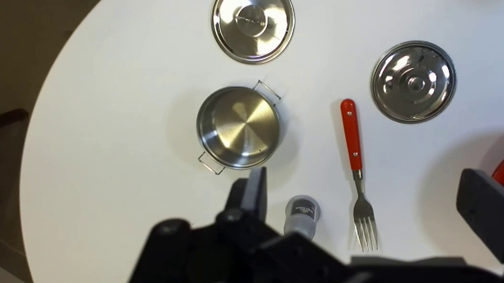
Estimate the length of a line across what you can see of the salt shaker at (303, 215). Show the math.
Actual size ≈ 4.0 cm
Edge pixels: (286, 212), (318, 219)
Apparent size = √((318 - 286)² + (219 - 212)²) = 33 px
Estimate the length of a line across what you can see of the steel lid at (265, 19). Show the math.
Actual size ≈ 10.1 cm
Edge pixels: (212, 19), (294, 19)
Apparent size = 294 - 212 = 82 px
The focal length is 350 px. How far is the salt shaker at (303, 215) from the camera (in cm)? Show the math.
Distance = focal length × actual size / apparent size = 350 × 4.0 / 33 = 42.4 cm
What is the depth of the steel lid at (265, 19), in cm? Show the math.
Distance = focal length × actual size / apparent size = 350 × 10.1 / 82 = 43.1 cm
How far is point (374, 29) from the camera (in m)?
0.392
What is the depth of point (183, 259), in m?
0.094
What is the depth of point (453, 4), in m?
0.374
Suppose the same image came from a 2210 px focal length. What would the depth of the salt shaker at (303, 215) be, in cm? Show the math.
Distance = focal length × actual size / apparent size = 2210 × 4.0 / 33 = 267.9 cm
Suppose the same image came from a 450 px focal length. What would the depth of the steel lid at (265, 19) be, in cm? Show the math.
Distance = focal length × actual size / apparent size = 450 × 10.1 / 82 = 55.4 cm
